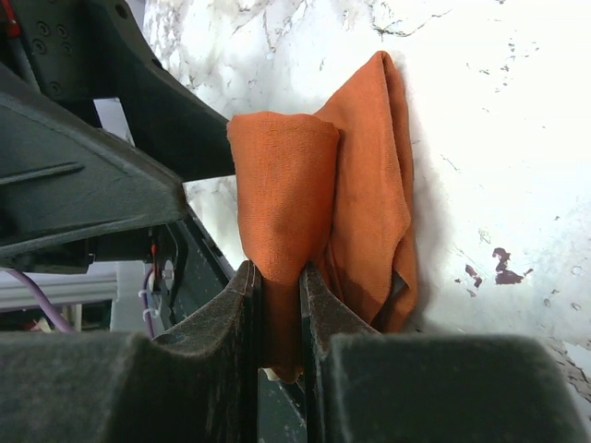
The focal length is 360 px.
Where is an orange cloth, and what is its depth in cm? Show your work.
Position in the image: (325, 177)
Edge pixels: (239, 227), (412, 207)
Size in the image = √((412 − 239)² + (227 − 207)²) = 174 px
True size ≈ 6.1 cm
Distance from the camera = focal length × true size / size in the image = 360 × 6.1 / 174 = 12.6 cm
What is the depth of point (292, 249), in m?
0.126
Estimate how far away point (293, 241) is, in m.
0.126
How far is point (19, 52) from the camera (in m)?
0.157
